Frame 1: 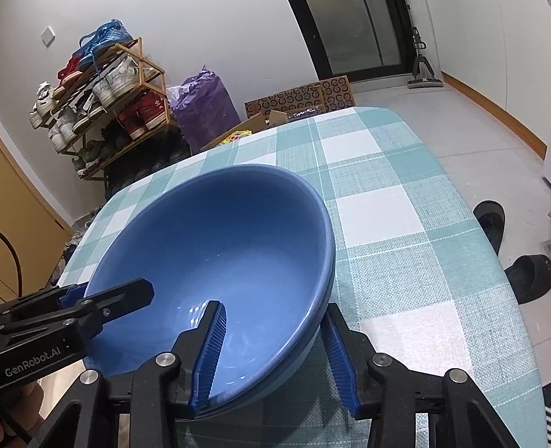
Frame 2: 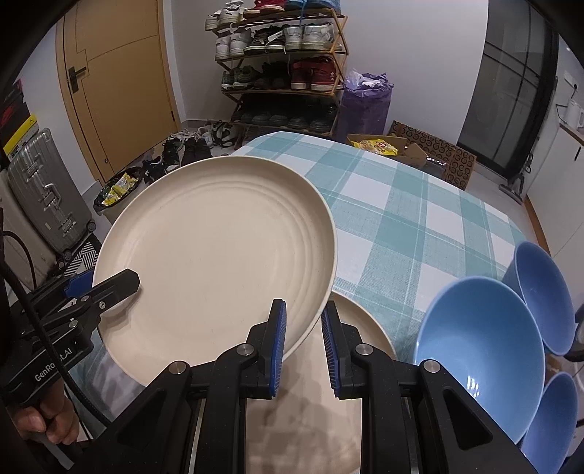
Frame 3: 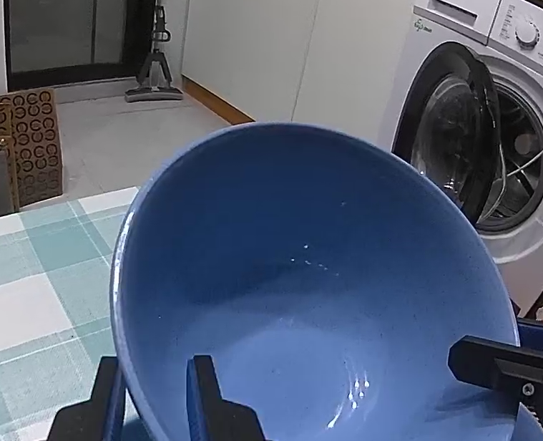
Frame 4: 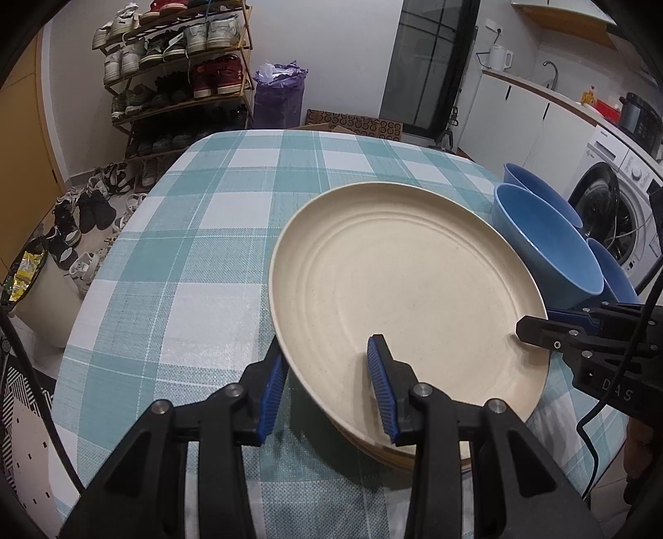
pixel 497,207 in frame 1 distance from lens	631 millimeters
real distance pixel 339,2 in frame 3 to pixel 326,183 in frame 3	1270 millimeters
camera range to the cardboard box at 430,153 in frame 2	924 millimeters
